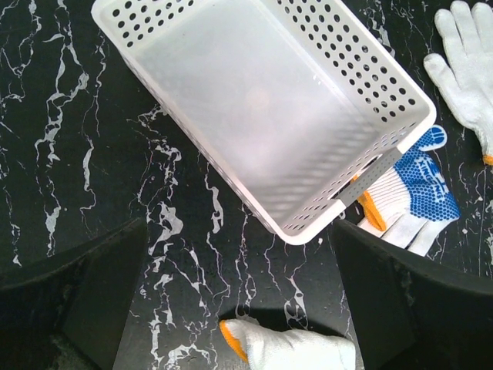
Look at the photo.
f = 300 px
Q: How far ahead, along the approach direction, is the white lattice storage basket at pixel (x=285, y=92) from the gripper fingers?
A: 249 mm
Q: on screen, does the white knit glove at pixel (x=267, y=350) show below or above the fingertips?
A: below
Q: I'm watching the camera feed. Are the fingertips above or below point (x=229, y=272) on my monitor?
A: above
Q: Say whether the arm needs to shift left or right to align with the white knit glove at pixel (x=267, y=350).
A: right
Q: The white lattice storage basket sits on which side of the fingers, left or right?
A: right
